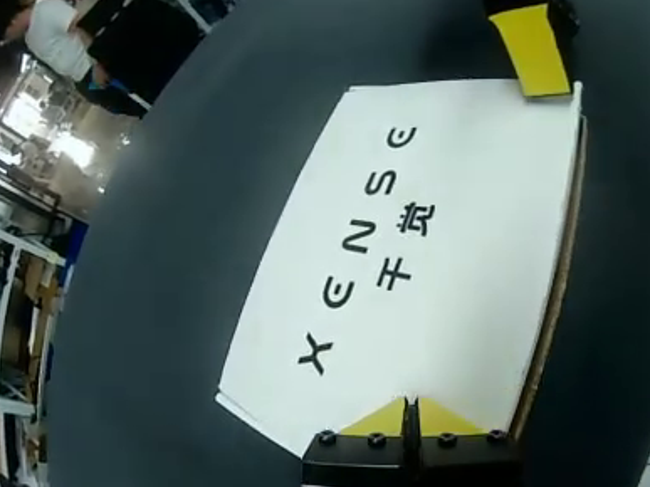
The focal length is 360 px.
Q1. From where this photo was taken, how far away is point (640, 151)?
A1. Looks like 14 centimeters.

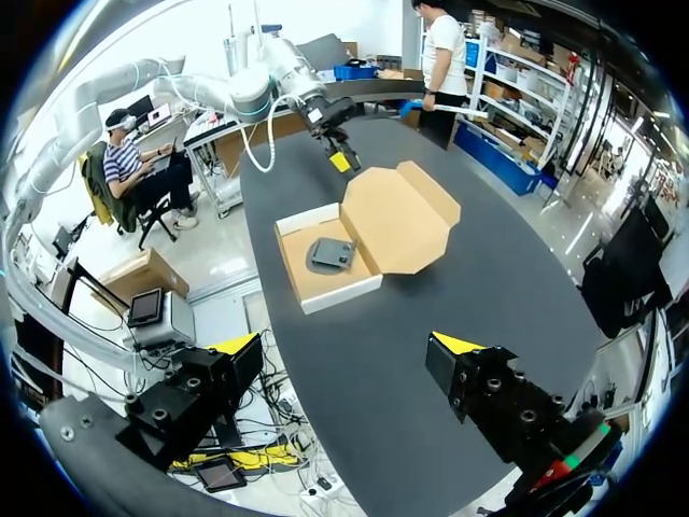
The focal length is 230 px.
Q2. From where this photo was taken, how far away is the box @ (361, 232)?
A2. Looks like 43 centimeters.

